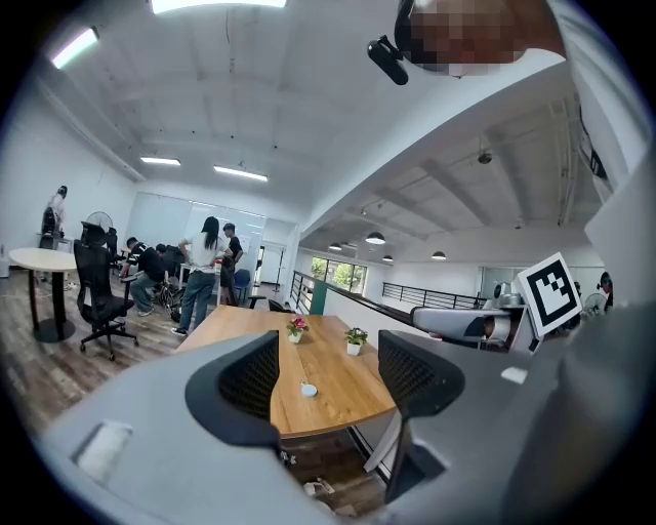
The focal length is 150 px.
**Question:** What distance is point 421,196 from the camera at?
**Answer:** 371.3 centimeters

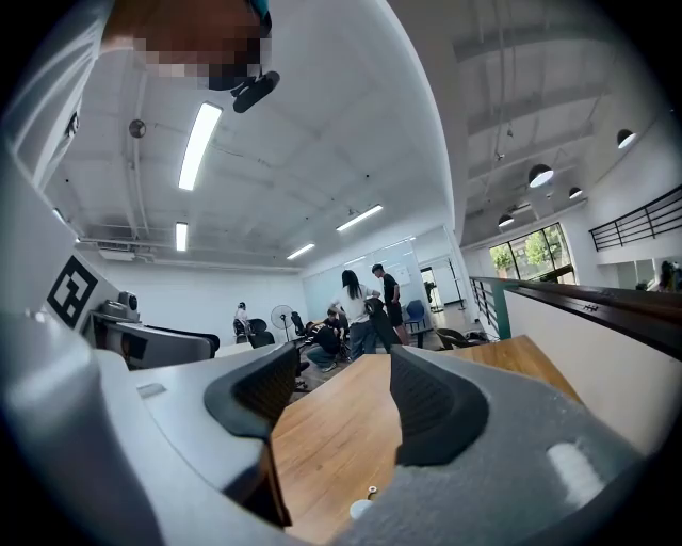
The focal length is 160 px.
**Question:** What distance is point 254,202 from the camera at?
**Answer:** 329.0 centimeters

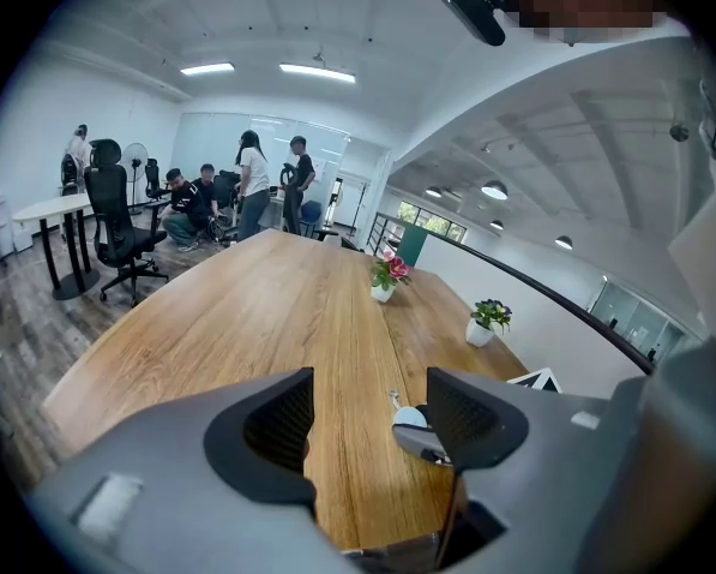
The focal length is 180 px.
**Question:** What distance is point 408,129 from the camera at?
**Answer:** 288.3 centimeters

